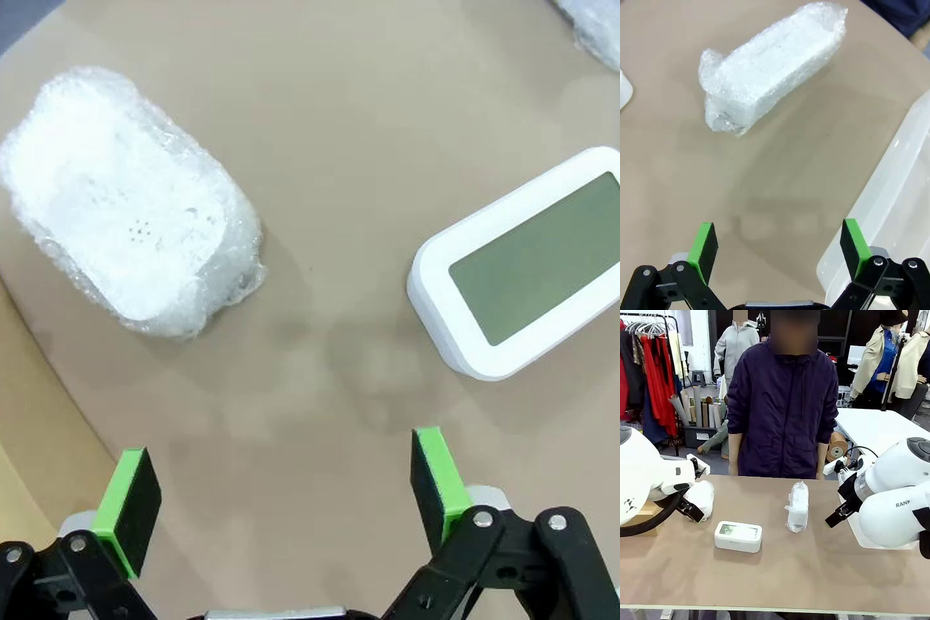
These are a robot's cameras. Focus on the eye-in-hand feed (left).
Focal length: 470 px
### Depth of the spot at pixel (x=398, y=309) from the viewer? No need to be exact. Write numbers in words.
Twenty-five centimetres

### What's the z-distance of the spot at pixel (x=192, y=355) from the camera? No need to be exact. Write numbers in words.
Twenty-five centimetres

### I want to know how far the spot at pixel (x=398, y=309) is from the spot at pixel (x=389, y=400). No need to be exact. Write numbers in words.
Five centimetres

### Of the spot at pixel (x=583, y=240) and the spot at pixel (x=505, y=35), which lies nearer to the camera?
The spot at pixel (x=583, y=240)

